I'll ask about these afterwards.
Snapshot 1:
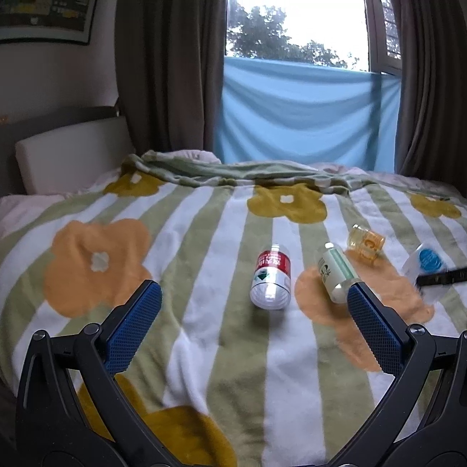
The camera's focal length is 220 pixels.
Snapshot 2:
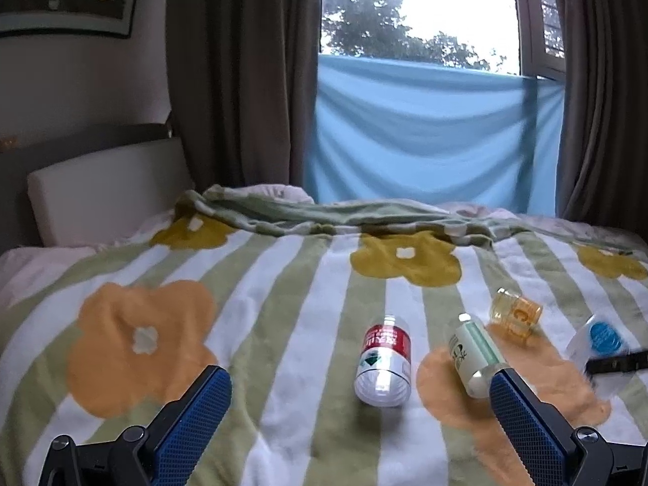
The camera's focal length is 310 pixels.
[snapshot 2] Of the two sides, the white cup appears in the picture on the right.
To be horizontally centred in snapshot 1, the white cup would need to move left.
